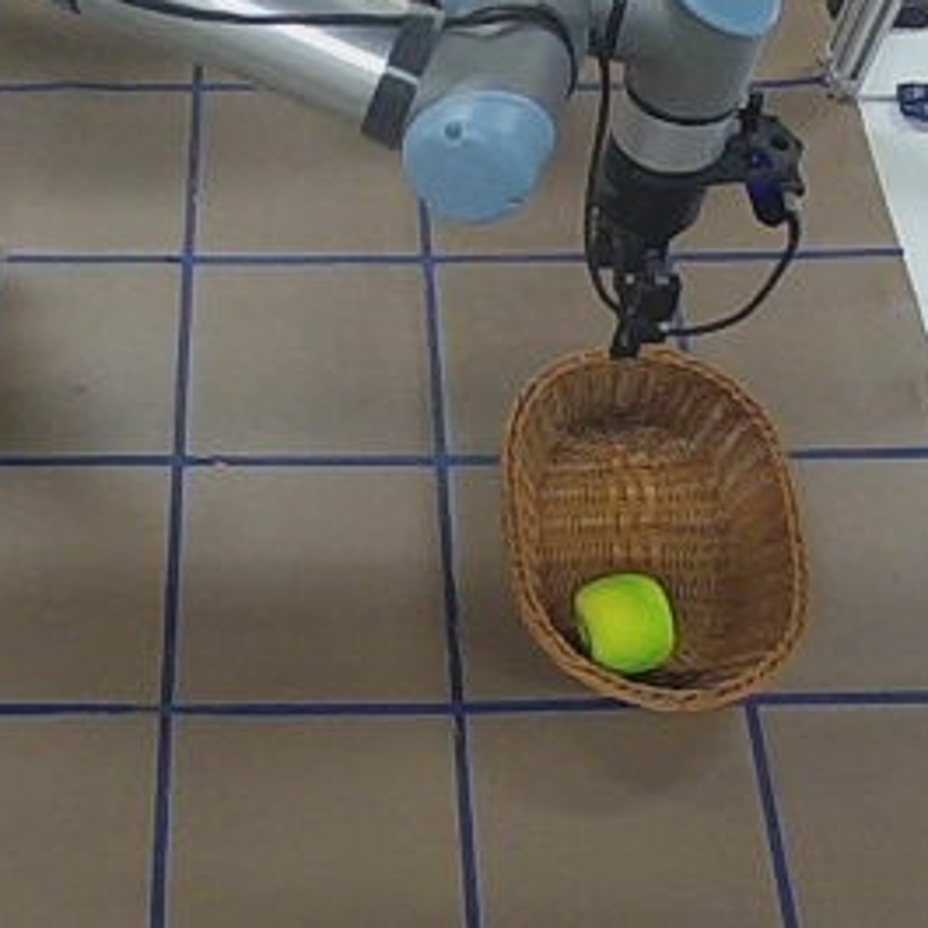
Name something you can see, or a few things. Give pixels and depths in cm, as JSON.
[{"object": "green apple", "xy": [625, 621], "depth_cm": 100.0}, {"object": "small blue device", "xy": [919, 99], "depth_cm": 149.7}]
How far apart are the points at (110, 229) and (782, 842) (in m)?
0.853
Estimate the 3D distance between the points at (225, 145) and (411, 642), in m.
0.608
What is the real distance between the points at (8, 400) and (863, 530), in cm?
78.7
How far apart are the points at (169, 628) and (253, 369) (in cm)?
28.0
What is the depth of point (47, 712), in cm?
106.4
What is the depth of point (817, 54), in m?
1.418
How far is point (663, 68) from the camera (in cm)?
77.8
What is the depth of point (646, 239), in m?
0.889
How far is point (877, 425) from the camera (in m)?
1.192
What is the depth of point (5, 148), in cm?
137.4
